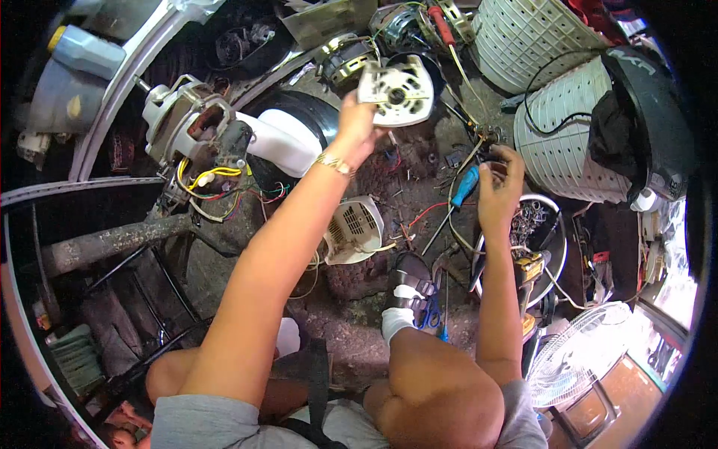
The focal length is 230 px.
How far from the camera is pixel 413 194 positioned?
52.9 cm

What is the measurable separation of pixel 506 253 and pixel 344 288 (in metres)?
0.42

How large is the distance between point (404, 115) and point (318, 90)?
319mm

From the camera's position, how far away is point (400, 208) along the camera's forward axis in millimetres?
539

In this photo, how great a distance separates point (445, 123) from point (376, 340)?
0.62 meters

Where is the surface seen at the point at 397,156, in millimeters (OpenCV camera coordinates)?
(110, -161, 517)

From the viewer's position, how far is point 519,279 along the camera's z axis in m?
0.38

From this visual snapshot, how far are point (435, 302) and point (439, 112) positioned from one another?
48.7cm

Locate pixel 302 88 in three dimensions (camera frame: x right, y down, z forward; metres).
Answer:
(-0.127, -0.365, 0.531)

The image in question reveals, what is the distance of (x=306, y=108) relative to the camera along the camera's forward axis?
50.4 cm

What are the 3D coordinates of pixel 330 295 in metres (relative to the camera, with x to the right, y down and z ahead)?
(-0.055, 0.192, 0.609)

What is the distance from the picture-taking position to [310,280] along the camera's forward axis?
23.50 inches

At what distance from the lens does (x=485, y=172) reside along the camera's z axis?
28.6 cm

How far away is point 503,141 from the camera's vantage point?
0.41 m

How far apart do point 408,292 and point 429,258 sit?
0.316ft

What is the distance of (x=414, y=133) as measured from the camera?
0.52 m

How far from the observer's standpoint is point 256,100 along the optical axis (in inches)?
22.39
